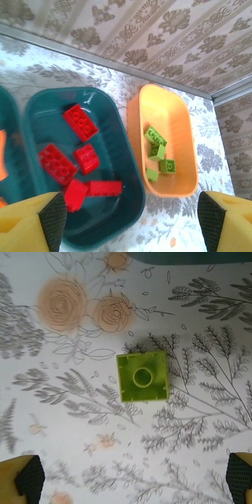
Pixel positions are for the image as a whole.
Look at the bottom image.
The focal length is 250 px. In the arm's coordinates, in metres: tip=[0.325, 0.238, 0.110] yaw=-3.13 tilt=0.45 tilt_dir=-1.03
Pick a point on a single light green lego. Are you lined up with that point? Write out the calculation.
Single light green lego: pixel (143, 376)
Where the gripper would land: (162, 414)
Error right in the image ≈ -0.010 m
Error up in the image ≈ 0.029 m
Image right, in the arm's axes = (cos(yaw), sin(yaw)) = (cos(-3.13), sin(-3.13)) = (-1.000, -0.012)
Image up, in the arm's axes = (-sin(yaw), cos(yaw)) = (0.012, -1.000)
Move = error right · image right + error up · image up = -0.010 · (-1.000, -0.012) + 0.029 · (0.012, -1.000) = (0.010, -0.029) m
Target = tip + move = (0.325, 0.238) + (0.010, -0.029) = (0.335, 0.209) m
Length of the move = √(0.010² + (-0.029)²) = 0.031 m
Lined up (within 0.02 m)? 0.031 ≥ 0.02, so no
